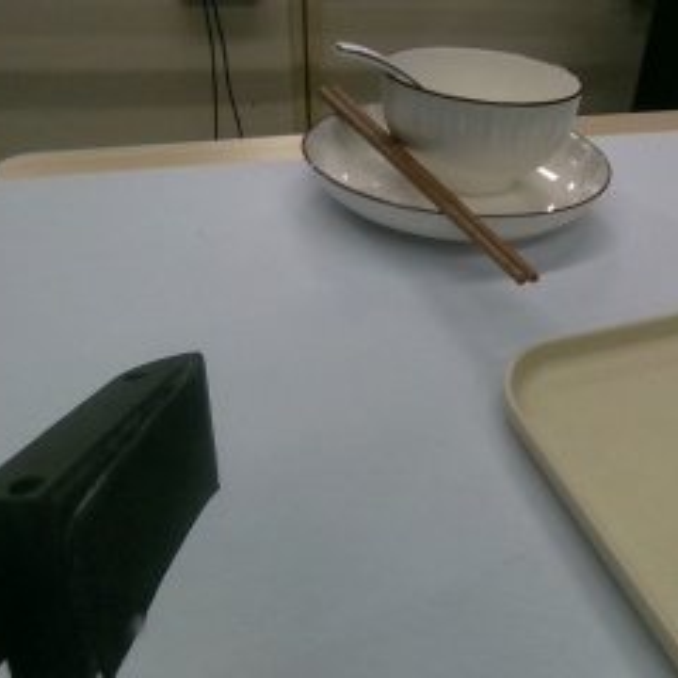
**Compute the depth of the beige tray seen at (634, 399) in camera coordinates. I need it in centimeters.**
Around 24.1 cm

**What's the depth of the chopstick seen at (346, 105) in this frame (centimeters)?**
Around 37.1 cm

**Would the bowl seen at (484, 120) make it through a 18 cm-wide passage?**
Yes

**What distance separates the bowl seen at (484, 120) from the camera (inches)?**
Around 12.1 in

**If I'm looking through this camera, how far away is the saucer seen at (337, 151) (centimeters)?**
Around 38.1 cm

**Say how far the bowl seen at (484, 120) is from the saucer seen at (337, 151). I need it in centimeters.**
Around 11.2 cm

